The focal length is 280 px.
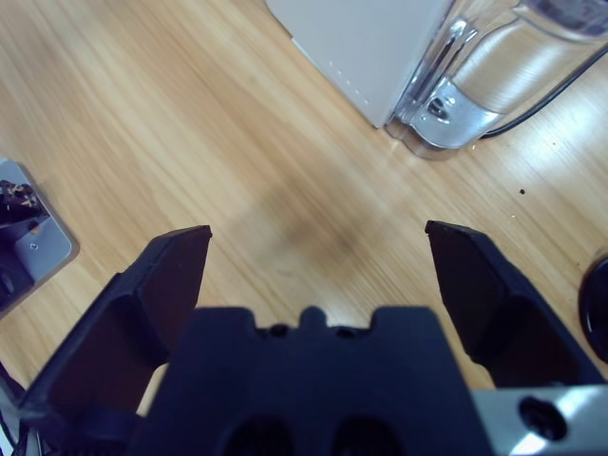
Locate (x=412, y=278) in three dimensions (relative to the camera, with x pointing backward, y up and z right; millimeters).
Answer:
(-246, -33, 88)

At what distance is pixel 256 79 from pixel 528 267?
12.00 inches

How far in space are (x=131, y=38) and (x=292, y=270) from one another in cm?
27.4

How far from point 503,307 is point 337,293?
171 mm

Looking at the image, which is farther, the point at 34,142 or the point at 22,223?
the point at 34,142

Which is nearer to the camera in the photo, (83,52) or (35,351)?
(35,351)

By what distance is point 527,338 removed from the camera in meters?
0.07

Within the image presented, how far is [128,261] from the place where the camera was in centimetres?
23.7

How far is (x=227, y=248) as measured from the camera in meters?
0.24

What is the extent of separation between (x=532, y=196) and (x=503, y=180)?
0.03 m

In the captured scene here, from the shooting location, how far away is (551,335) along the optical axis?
2.52 inches

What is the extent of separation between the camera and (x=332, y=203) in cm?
25.3

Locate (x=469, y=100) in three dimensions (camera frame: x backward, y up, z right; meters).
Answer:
(-0.186, 0.094, 0.104)

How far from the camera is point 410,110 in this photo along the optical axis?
227 mm

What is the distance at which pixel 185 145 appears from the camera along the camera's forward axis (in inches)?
10.01

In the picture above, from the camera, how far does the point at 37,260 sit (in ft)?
0.74

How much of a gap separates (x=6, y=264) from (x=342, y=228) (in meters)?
0.27

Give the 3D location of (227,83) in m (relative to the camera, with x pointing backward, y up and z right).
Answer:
(-0.265, 0.149, -0.080)

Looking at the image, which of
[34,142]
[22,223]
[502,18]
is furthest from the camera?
[34,142]

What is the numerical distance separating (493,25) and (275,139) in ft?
0.57

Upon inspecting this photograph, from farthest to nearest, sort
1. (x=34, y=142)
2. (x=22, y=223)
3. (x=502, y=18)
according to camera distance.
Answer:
(x=34, y=142), (x=22, y=223), (x=502, y=18)

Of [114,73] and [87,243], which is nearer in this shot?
[87,243]

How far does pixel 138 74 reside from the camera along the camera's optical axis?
26.3cm
